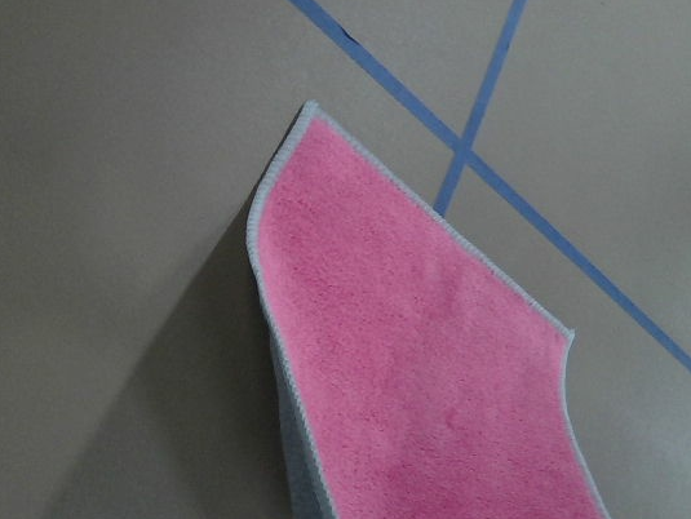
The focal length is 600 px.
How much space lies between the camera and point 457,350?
1.123 feet

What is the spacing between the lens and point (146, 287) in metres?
0.244

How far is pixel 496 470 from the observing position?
1.177 feet

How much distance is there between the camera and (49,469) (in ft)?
0.723

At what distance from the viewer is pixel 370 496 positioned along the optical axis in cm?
29.6

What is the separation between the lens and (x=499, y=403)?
0.361 m

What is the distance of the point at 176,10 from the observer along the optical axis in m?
0.258

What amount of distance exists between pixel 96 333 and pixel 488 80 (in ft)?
0.895

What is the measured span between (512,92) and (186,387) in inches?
10.72

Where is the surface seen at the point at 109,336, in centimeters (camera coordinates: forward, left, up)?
(23.5, 9.4, -3.1)

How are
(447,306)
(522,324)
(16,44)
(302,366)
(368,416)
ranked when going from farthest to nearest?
(522,324) > (447,306) > (368,416) > (302,366) > (16,44)

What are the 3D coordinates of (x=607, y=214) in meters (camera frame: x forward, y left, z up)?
(0.445, -0.191, 0.032)

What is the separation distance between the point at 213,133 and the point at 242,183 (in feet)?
0.083

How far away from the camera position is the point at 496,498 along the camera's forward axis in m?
0.358

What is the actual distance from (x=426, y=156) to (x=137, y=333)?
0.186 m

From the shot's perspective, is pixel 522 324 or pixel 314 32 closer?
pixel 314 32

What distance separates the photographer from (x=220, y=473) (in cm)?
25.8

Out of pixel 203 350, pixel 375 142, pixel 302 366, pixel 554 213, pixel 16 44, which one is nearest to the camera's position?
pixel 16 44

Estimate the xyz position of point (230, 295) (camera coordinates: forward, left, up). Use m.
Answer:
(0.264, 0.051, -0.016)

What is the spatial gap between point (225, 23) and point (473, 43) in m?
0.165

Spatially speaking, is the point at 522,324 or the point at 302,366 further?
the point at 522,324

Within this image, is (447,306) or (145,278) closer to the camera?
(145,278)

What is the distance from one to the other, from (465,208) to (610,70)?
0.194 meters
